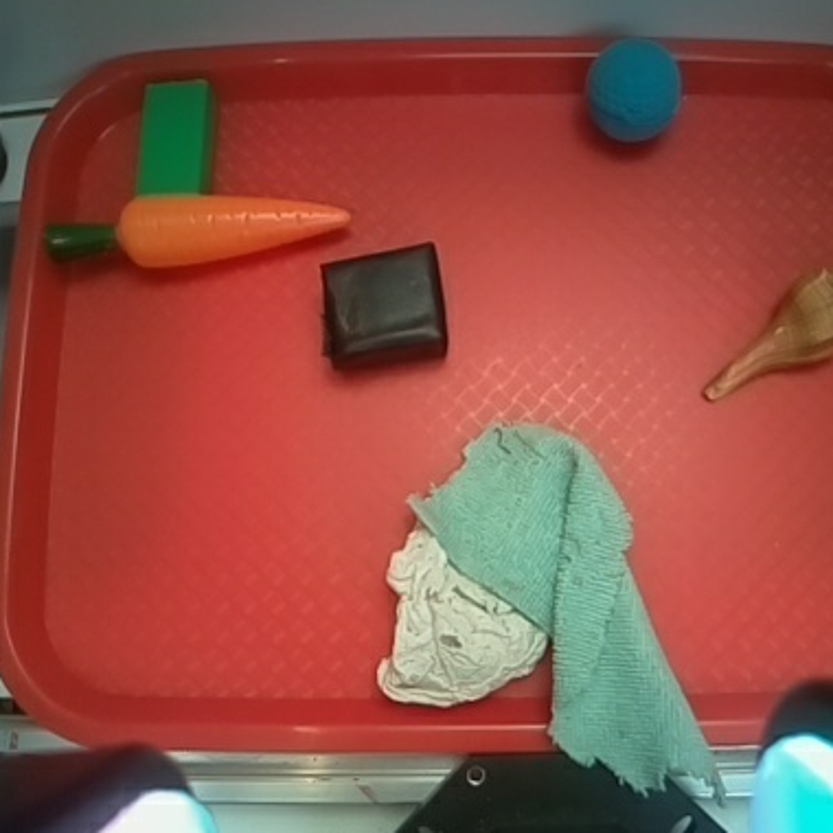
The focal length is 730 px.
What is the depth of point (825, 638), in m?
0.302
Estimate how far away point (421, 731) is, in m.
0.275
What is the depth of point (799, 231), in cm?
32.6
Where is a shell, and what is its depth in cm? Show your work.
Location: (796, 329)
Endpoints: (772, 316), (823, 361)
Size in pixels = sqrt((823 - 772)^2 + (361 - 316)^2) = 68 px
True size ≈ 2.9 cm
Distance = focal length * true size / size in pixels = 730 * 2.9 / 68 = 31.1 cm
